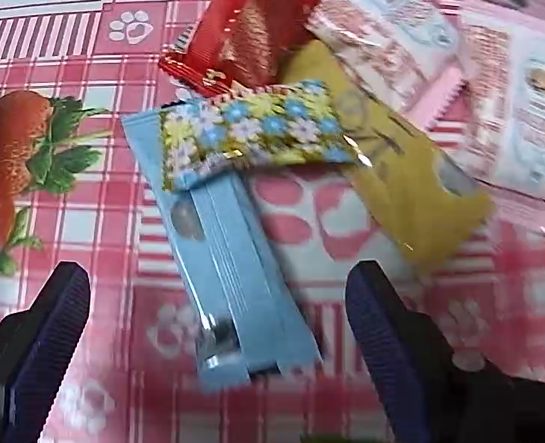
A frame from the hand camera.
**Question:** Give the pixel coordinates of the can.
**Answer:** I can't see the can here.

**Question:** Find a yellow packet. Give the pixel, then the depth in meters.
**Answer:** (407, 187), 0.149 meters

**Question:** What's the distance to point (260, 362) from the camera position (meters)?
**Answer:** 0.136 meters

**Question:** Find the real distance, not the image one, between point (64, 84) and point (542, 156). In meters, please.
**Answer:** 0.189 meters

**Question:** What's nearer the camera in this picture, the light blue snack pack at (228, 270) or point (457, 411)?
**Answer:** Point (457, 411)

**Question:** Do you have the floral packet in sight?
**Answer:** Yes

